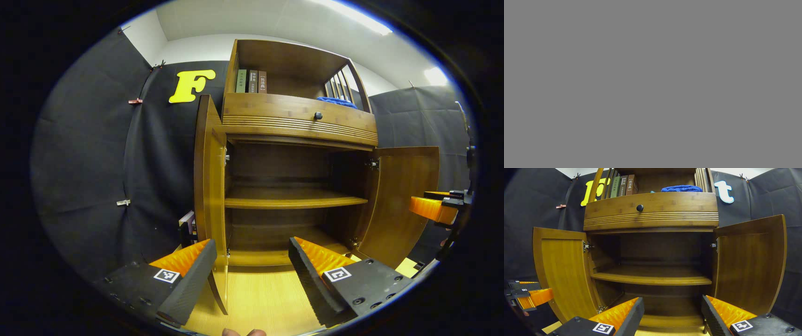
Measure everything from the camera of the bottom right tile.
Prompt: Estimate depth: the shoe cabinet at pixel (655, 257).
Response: 32.2 centimetres

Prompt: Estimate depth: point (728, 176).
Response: 33.8 centimetres

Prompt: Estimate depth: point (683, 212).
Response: 14.8 centimetres

